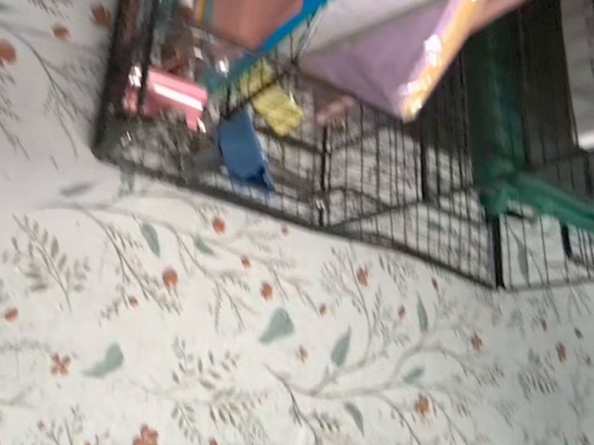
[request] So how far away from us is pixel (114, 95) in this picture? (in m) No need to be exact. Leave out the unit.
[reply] 0.31
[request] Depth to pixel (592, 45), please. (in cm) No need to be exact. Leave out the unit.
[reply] 33
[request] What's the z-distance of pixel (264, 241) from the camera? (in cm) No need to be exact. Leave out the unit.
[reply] 39
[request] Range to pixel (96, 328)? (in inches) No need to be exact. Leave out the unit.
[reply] 11
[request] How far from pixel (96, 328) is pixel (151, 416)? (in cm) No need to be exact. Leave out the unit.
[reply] 6
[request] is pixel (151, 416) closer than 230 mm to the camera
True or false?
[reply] false
